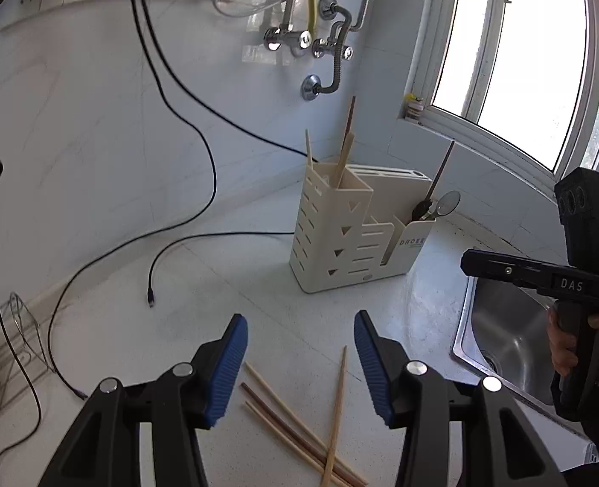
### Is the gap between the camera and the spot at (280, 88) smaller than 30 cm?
no

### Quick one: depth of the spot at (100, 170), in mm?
about 266 mm

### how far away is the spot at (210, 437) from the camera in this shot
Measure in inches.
about 7.9 in

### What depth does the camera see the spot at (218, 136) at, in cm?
about 41.0 cm

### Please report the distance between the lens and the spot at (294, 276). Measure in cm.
about 40.3 cm

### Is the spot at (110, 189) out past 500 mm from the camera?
no

